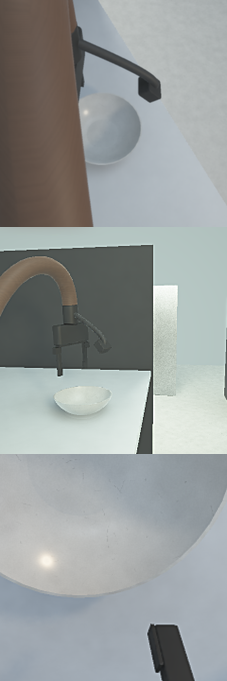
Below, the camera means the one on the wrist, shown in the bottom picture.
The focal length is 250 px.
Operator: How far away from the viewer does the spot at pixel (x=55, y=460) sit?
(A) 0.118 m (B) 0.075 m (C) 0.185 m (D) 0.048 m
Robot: (C)
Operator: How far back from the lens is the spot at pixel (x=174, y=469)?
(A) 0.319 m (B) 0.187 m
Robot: (B)
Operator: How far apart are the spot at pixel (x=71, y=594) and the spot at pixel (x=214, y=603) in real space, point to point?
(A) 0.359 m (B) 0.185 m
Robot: (B)
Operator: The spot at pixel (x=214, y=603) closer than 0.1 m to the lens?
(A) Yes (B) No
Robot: (B)
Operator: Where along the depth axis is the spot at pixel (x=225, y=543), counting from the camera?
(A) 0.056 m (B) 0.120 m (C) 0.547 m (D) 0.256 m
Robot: (D)
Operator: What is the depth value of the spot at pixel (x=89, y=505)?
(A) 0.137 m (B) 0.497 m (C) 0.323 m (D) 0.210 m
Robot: (D)
